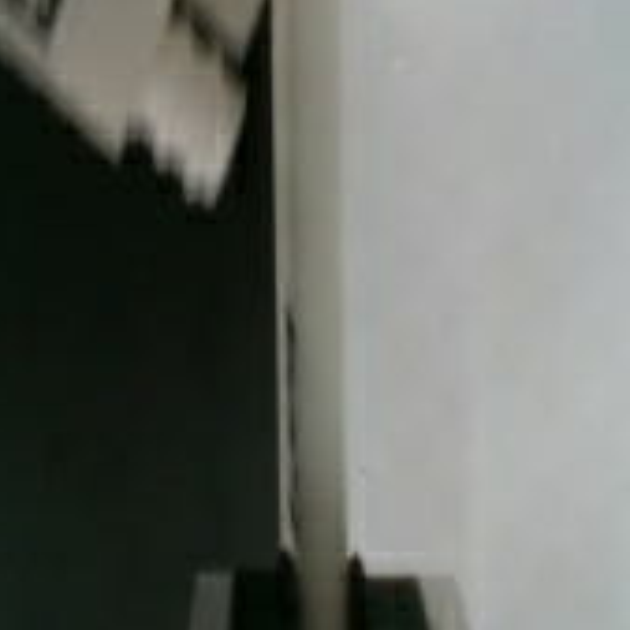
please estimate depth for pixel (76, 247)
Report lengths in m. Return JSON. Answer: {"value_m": 0.175}
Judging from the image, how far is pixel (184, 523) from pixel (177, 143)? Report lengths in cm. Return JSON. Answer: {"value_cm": 7.5}
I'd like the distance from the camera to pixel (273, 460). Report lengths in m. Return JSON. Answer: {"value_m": 0.198}
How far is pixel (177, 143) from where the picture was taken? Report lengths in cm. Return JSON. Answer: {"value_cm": 15.9}
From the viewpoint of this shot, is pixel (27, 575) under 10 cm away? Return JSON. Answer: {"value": false}
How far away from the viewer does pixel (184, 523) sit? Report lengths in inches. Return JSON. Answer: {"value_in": 7.6}
